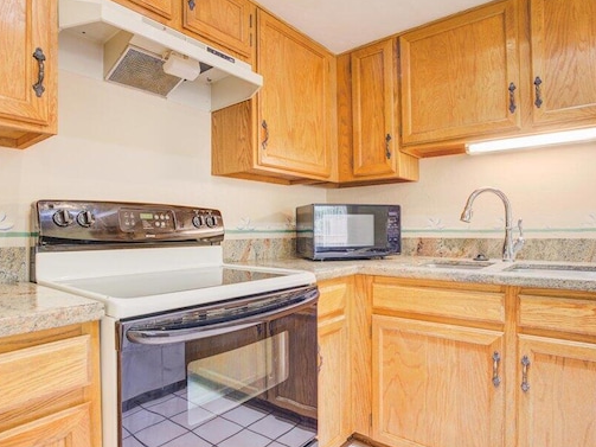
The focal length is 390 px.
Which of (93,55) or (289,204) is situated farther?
(289,204)

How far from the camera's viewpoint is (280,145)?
1.88 meters

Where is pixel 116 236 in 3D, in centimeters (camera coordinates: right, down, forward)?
(-65, 5, 142)

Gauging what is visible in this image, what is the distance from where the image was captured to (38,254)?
1263mm

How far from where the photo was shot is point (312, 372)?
1423 mm

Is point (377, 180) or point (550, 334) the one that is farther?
point (377, 180)

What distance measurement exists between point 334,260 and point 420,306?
491 mm

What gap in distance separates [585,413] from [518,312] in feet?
1.20

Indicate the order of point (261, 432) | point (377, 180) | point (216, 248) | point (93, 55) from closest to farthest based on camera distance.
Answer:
1. point (261, 432)
2. point (93, 55)
3. point (216, 248)
4. point (377, 180)

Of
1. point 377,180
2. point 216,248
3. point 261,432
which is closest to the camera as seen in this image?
point 261,432

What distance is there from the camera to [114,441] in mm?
916

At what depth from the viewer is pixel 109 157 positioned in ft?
5.03

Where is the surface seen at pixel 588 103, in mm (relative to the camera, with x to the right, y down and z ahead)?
(1163, -478, 1503)

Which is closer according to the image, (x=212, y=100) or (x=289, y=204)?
(x=212, y=100)

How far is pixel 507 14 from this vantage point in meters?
1.69

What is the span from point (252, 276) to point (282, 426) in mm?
511

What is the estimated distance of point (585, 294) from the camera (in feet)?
4.01

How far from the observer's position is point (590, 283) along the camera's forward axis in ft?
3.86

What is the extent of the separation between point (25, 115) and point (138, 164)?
0.54 meters

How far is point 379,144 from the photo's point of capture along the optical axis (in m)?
2.09

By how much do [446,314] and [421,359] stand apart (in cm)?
23

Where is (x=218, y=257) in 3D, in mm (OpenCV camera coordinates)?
(-361, 158, 1777)

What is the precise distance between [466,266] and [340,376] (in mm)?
776
